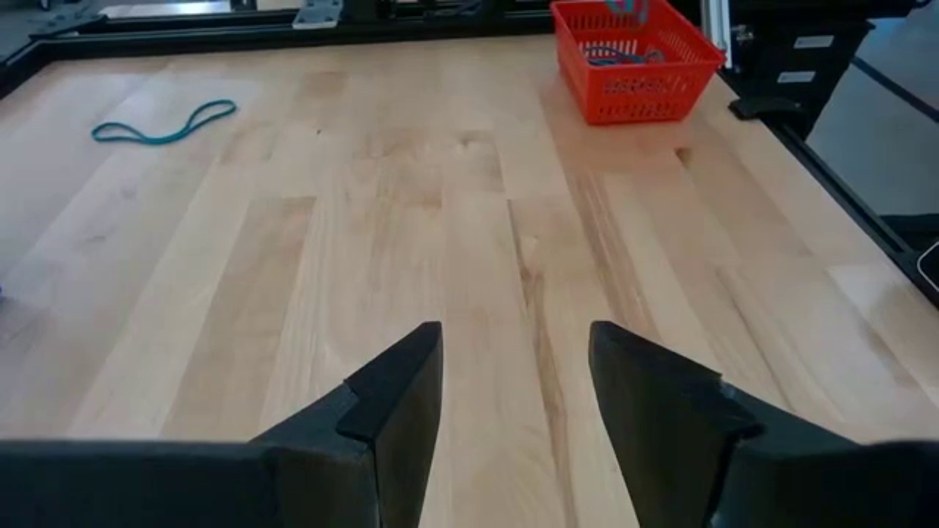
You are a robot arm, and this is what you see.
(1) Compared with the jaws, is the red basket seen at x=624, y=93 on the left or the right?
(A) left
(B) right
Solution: B
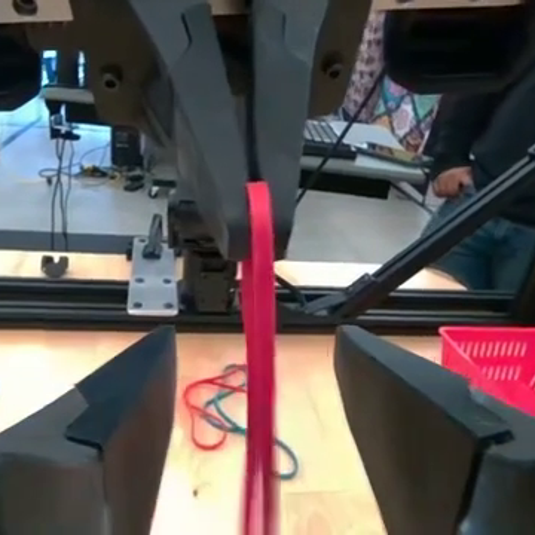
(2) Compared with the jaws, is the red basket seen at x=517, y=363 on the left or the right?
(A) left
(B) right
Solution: B
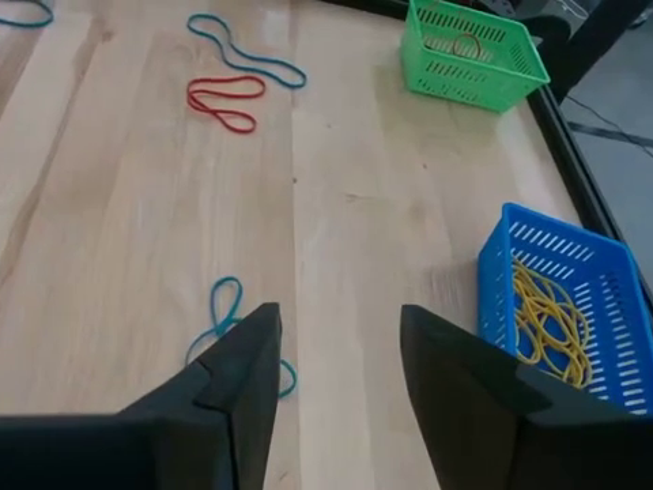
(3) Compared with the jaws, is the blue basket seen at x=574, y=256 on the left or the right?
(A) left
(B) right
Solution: B
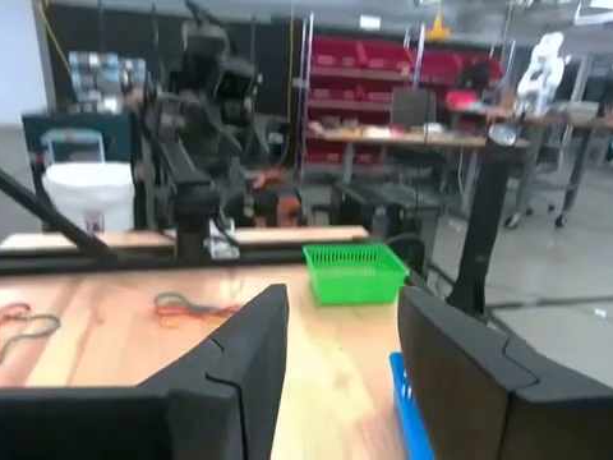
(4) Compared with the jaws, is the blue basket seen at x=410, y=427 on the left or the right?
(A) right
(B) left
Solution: A
